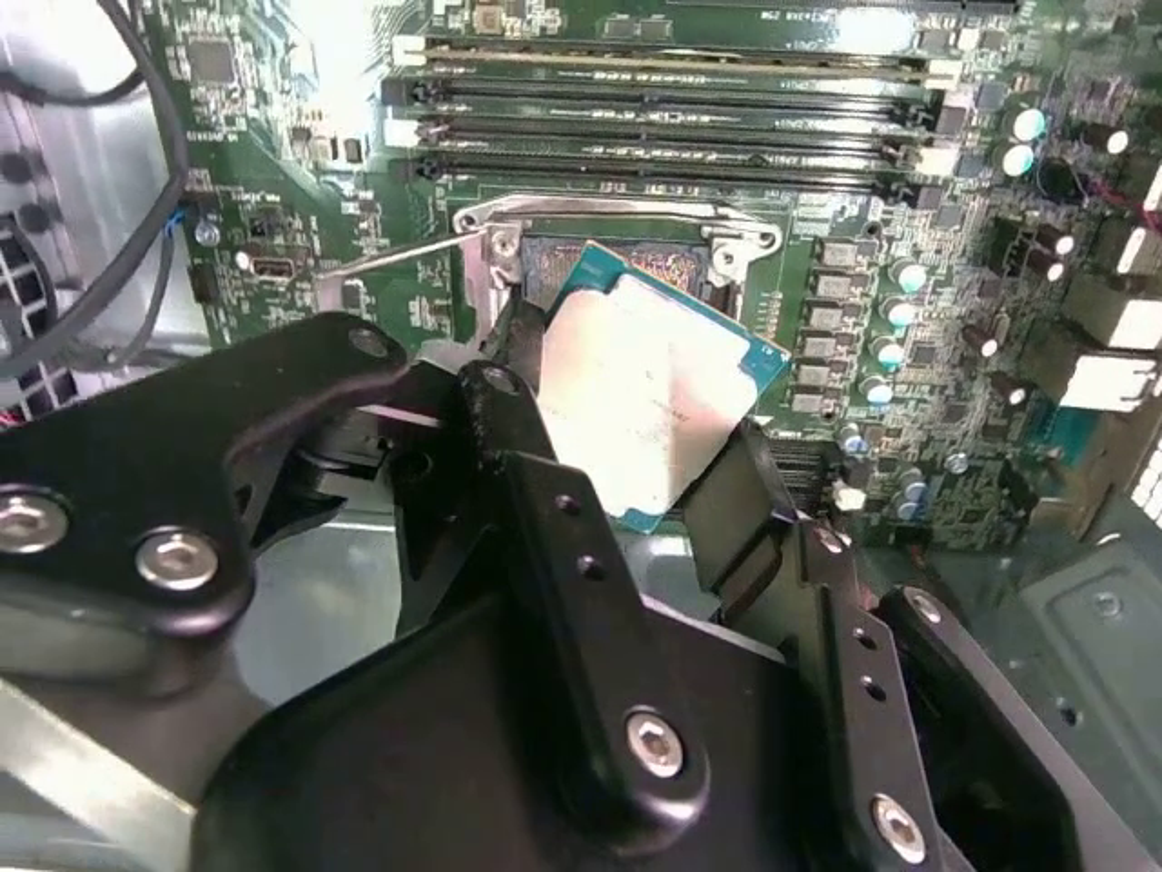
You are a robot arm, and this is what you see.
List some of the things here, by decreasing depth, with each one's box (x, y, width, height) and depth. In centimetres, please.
- black cable: [133, 347, 65, 24]; 28.2 cm
- silver capacitor: [890, 496, 31, 25]; 26.5 cm
- silver capacitor: [897, 467, 31, 36]; 26.2 cm
- silver capacitor: [835, 421, 33, 33]; 25.2 cm
- silver capacitor: [861, 376, 32, 29]; 24.1 cm
- black cable: [0, 0, 143, 107]; 21.8 cm
- black RAM slot: [394, 153, 519, 49]; 21.7 cm
- black RAM slot: [425, 133, 483, 41]; 21.1 cm
- black RAM slot: [394, 93, 543, 45]; 20.4 cm
- black RAM slot: [423, 60, 532, 42]; 20.1 cm
- green motherboard: [145, 0, 1017, 549]; 20.1 cm
- black cable: [0, 0, 189, 382]; 20.0 cm
- black RAM slot: [381, 76, 552, 40]; 19.5 cm

